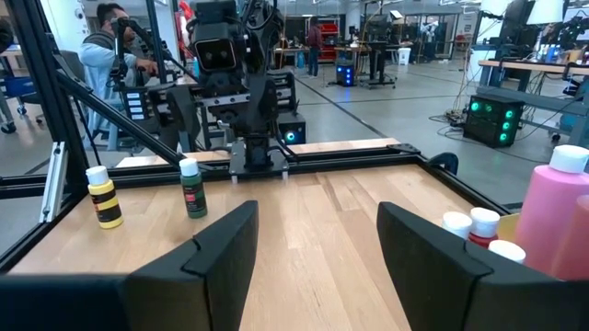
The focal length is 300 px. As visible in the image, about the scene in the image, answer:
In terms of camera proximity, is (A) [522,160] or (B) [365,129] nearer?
(A) [522,160]

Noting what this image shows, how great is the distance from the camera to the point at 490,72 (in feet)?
11.363

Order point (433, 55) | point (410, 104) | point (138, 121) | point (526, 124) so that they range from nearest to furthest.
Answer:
point (138, 121), point (526, 124), point (410, 104), point (433, 55)

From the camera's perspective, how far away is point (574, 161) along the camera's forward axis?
30.3 centimetres

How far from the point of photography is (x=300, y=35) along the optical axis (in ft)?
17.428

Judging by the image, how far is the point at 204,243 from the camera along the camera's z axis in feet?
0.232

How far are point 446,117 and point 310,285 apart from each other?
439.4 cm

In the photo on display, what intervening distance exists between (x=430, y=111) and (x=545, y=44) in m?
1.681

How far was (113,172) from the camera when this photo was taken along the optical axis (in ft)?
2.143

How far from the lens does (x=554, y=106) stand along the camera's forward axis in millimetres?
2786

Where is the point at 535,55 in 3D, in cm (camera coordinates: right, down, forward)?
(241.4, -107.5, 295.6)

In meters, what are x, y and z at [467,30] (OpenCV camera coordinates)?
(3.188, -2.433, 5.438)

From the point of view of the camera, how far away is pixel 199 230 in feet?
1.562

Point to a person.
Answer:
(109, 41)

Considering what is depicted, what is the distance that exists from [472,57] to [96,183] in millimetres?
4457

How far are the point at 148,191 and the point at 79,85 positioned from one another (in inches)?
9.05

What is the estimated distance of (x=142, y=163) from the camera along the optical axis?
0.737 meters

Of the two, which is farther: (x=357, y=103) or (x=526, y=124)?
(x=357, y=103)
